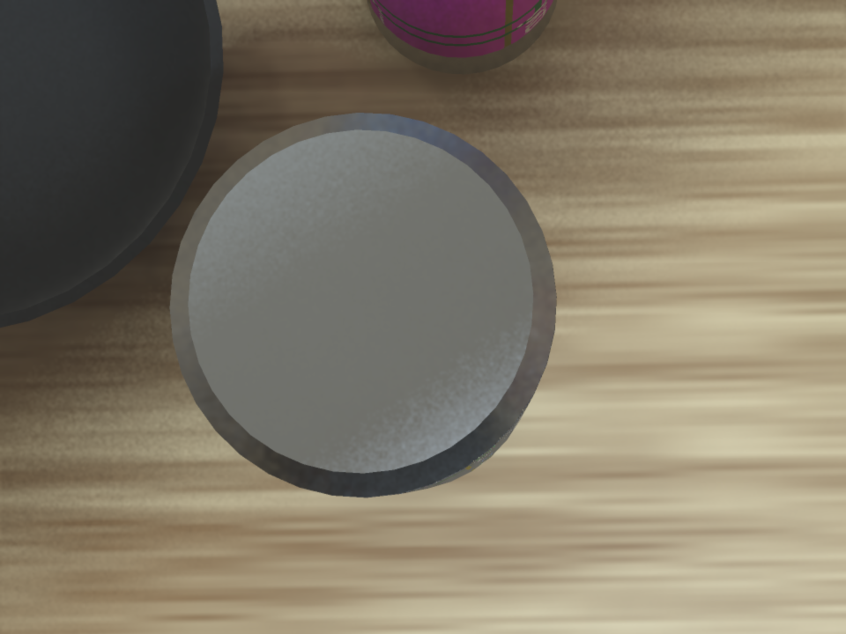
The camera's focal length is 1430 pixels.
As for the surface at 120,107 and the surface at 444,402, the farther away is the surface at 120,107.
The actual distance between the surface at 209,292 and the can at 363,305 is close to 26 mm.
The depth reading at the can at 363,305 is 239 mm.
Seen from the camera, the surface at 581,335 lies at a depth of 359 mm.
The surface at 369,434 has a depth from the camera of 237 mm.
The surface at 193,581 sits 357 mm from the camera.
